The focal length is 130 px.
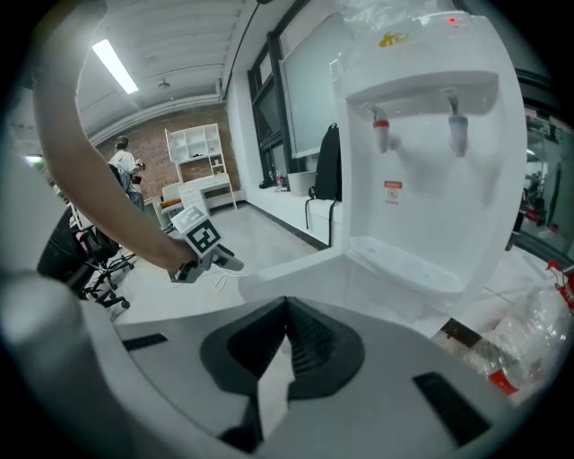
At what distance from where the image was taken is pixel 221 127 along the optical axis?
2.356 meters

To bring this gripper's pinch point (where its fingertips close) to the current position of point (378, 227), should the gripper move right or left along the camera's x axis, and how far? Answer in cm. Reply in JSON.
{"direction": "right", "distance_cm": 18.9}

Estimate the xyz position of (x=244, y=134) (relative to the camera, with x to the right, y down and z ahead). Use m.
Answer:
(-0.764, -1.582, 1.884)

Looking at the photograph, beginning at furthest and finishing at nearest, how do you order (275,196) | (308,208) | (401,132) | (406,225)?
(275,196), (308,208), (406,225), (401,132)

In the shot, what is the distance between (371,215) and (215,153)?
3.160 metres

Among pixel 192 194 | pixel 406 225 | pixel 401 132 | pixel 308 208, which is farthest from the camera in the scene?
pixel 192 194

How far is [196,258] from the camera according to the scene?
0.782 ft

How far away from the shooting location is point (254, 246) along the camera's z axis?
124.9cm

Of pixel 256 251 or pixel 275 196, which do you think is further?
pixel 275 196

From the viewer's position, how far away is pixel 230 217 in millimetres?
2265

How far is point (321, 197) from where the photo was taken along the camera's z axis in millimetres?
929

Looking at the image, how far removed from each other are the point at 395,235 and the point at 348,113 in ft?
0.809

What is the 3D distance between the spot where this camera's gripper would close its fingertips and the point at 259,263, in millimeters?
941

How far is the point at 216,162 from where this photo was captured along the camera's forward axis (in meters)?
2.494

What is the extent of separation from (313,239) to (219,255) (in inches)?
34.06

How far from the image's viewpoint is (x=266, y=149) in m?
1.989

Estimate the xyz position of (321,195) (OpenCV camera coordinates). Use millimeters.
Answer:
(217, -239, 920)

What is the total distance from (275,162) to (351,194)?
2098mm

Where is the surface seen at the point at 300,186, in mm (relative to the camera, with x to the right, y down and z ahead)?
(86, -366, 1093)

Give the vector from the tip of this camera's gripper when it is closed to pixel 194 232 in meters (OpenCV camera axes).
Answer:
(-0.168, -0.048, 0.107)

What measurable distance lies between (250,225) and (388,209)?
170.5 cm

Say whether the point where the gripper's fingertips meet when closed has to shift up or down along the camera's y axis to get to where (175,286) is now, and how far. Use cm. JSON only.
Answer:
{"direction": "down", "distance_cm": 38.0}

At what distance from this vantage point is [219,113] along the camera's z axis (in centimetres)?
221.1

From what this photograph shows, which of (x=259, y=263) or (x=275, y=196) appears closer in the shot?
(x=259, y=263)

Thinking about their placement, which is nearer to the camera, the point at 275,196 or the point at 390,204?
the point at 390,204

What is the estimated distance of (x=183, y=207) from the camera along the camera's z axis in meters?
2.254

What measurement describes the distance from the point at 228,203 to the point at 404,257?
3347 millimetres
